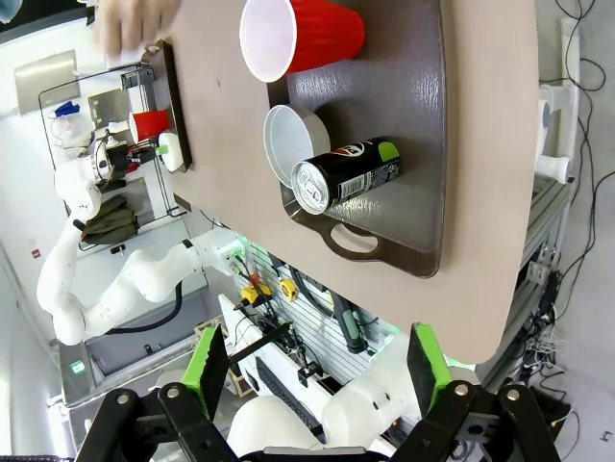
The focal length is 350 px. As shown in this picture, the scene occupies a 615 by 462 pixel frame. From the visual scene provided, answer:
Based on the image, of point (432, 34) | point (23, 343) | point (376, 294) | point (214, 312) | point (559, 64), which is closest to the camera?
point (432, 34)

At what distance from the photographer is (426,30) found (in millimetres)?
279

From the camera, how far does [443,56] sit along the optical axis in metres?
0.276

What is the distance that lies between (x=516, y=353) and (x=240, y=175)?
0.986 metres

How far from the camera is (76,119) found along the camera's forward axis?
10.251 feet

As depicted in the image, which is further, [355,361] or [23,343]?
[23,343]

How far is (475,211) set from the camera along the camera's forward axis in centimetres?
32.2

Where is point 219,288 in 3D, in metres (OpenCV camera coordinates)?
(-1.152, 0.654, 4.384)

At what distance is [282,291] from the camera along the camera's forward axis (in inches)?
41.93

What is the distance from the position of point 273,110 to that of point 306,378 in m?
0.892

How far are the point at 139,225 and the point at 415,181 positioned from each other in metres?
4.397

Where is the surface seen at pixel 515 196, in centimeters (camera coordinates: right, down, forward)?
(19.2, -3.8, 28.0)

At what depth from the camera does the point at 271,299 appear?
1.197 metres

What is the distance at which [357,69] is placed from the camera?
0.365m

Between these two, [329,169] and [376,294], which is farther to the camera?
[376,294]

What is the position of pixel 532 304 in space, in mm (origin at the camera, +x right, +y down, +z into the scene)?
(605, 180, 788)

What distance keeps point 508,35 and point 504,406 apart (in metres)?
0.285

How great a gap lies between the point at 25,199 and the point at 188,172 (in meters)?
3.568

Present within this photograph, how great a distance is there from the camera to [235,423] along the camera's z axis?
0.504 m

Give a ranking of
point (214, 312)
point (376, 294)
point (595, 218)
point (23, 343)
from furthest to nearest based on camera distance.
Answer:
point (214, 312), point (23, 343), point (595, 218), point (376, 294)

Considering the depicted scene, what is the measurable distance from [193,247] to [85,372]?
3.915m

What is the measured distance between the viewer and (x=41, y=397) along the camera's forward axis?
261.6 centimetres

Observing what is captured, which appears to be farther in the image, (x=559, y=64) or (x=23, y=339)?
(x=23, y=339)
